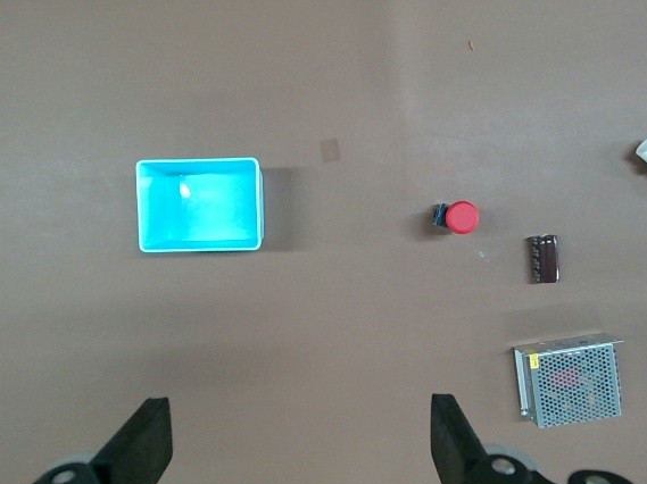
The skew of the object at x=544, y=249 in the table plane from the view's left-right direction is 85 degrees.
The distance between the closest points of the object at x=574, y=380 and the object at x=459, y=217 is 18.1 cm.
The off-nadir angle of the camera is 3 degrees.
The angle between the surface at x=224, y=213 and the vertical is 90 degrees.
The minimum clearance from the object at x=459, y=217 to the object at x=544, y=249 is 10.8 cm.
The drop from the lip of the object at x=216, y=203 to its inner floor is 6.9 cm.
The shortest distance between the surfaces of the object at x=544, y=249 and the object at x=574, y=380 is 7.8 cm.
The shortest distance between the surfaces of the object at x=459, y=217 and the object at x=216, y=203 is 21.3 cm.
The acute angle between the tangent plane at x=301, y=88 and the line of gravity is 90 degrees.
